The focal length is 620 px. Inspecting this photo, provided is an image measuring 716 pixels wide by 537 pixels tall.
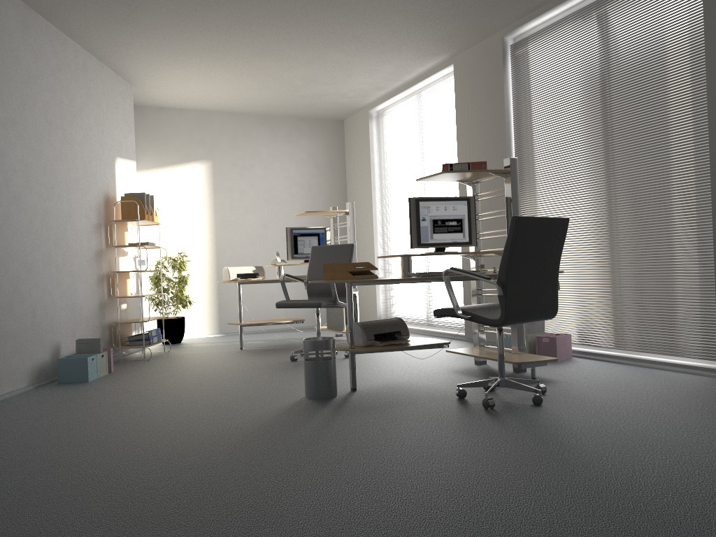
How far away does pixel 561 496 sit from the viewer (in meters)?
2.10

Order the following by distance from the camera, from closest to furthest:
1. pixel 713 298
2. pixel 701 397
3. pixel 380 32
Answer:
pixel 701 397 < pixel 713 298 < pixel 380 32

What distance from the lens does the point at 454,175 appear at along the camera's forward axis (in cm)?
454

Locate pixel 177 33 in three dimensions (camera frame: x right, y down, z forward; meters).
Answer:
(-1.63, -2.11, 5.59)

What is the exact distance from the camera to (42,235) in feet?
16.3

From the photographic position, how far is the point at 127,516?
209 cm

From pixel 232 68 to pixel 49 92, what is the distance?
1.99m

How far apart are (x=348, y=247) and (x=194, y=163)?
3282 millimetres

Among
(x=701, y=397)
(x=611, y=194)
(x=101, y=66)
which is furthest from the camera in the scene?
(x=101, y=66)

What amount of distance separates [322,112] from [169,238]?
269 cm

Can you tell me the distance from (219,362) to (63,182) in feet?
6.79

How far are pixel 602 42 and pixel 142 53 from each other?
4197 millimetres

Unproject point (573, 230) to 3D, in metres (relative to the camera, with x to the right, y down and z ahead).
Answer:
(1.81, -0.32, 5.21)

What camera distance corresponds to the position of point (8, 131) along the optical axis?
15.0ft

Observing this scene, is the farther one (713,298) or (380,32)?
(380,32)

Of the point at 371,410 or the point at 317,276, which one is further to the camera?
the point at 317,276

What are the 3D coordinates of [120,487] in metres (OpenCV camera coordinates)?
(-0.91, 0.84, 2.38)

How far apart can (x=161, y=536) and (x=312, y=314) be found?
6.89 meters

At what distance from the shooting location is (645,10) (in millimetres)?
4501

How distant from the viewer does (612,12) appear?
15.7ft

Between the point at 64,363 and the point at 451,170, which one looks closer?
the point at 451,170

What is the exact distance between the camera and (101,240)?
19.8 ft

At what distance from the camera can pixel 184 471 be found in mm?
2544
